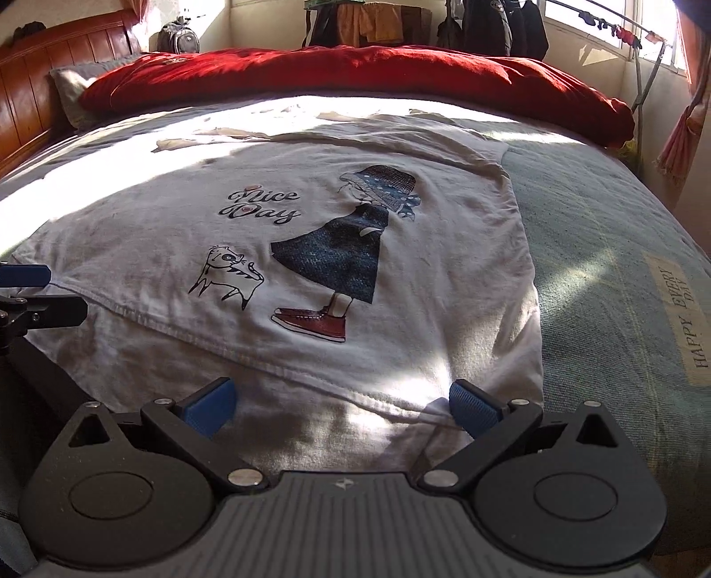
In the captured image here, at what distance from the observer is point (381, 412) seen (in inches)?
5.51

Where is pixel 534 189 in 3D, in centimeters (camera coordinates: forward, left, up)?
(28.9, -19.9, 12.2)

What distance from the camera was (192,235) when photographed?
0.723 ft

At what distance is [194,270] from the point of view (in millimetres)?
194

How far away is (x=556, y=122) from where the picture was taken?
592 millimetres

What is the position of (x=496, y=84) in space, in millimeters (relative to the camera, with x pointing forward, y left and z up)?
(578, -353, 511)

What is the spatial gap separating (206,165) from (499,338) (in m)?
0.331

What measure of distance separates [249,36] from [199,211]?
2.716m

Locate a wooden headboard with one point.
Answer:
(26, 89)

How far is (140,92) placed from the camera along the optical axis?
747 mm

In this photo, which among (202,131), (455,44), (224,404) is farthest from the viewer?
(455,44)

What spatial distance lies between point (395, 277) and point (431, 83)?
0.669m

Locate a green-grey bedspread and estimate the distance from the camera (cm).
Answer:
[622, 266], 21.1 cm

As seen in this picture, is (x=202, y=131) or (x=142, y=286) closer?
(x=142, y=286)

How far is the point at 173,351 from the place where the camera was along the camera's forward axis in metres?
0.159

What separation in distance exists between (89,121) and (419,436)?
4.640 feet

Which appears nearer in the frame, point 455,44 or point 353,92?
point 353,92

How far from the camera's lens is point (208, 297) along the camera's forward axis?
17.8cm

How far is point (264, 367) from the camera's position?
15.3 cm

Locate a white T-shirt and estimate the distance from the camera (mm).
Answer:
[400,248], 206 mm
